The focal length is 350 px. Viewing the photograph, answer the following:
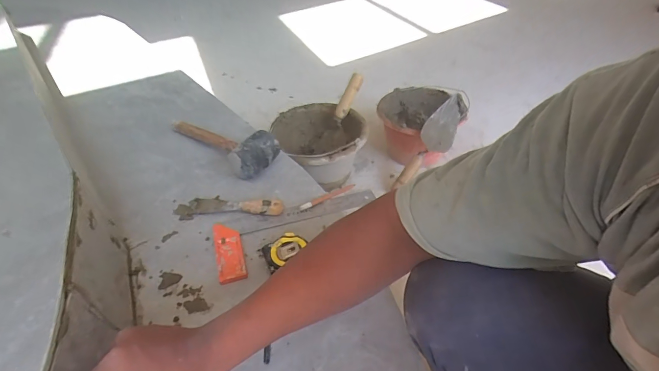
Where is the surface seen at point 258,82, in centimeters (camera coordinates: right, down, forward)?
(-27.4, -39.7, 134.6)

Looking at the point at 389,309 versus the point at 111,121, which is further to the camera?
the point at 111,121

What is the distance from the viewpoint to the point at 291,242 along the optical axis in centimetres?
53.4

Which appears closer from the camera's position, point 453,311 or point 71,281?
point 453,311

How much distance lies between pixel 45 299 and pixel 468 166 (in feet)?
1.322

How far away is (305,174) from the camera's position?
2.380 ft

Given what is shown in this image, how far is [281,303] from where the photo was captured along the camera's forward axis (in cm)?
34.5

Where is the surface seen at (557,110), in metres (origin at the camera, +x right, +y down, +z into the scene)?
(0.154, -0.051, 0.235)

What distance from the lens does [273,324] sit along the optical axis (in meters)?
0.344

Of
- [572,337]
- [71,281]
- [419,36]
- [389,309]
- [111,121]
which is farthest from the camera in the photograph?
[419,36]

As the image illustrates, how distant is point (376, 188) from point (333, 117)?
0.228 metres

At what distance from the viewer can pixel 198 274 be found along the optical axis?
0.540 meters

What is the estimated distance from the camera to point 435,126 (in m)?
0.876

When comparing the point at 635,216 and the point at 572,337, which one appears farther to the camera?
the point at 572,337

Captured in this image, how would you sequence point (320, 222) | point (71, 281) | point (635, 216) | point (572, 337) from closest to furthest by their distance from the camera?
point (635, 216), point (572, 337), point (71, 281), point (320, 222)

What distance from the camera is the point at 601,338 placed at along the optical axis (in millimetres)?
295

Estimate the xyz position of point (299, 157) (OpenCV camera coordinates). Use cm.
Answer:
(-6.9, -6.4, 79.8)

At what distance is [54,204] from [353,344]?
0.410 metres

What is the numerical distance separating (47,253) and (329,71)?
4.034ft

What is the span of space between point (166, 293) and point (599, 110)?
0.545 metres

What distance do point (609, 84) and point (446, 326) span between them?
225 mm

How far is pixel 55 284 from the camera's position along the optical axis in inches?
13.06

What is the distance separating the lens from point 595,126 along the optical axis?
20.7 centimetres
